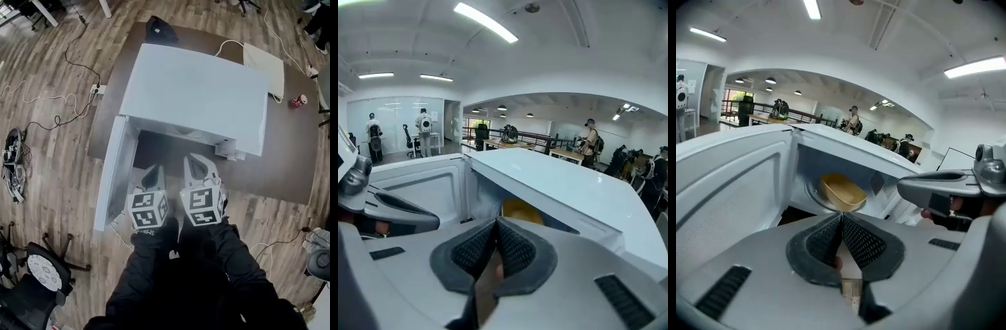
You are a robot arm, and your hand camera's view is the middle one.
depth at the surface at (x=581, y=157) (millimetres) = 2101
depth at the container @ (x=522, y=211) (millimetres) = 350
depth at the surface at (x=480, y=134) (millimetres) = 3146
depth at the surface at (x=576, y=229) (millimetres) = 116
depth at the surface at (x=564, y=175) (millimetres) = 211
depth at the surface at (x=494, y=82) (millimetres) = 3134
